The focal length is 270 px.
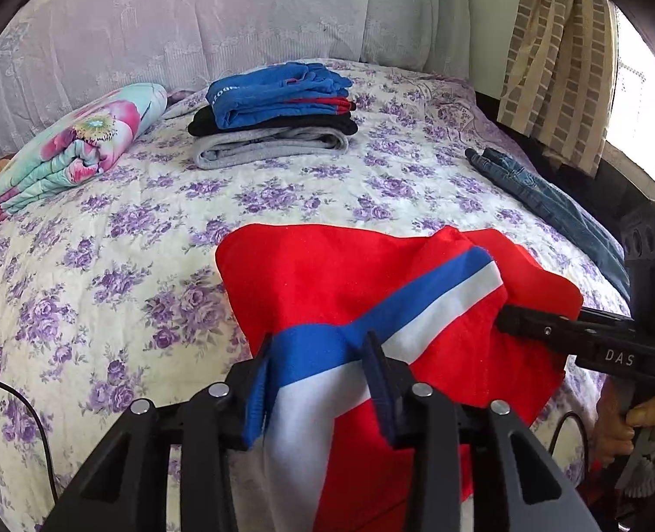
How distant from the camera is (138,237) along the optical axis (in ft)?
0.731

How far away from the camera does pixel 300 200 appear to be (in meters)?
0.284

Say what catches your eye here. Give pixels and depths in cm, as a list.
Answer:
- bed (106,258): 19.7 cm

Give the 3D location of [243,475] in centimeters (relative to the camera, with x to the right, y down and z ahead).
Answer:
(-4.2, 10.6, 9.9)

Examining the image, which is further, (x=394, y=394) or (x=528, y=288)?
(x=528, y=288)

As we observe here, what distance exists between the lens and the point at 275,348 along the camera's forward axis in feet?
0.360

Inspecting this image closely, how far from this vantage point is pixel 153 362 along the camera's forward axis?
140mm

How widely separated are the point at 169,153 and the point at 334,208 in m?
0.337

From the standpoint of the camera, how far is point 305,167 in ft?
1.128

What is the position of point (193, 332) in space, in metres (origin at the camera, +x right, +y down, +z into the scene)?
(-0.091, 0.044, 0.161)

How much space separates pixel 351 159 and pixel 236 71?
0.526 m

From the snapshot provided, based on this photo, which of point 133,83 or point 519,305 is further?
point 133,83

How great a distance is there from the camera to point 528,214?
0.344 metres

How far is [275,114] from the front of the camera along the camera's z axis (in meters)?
0.341

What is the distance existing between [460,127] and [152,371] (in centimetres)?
84.8

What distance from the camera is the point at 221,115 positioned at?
30.4 centimetres

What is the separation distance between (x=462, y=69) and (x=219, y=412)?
1.114 metres

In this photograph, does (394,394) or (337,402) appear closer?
(394,394)
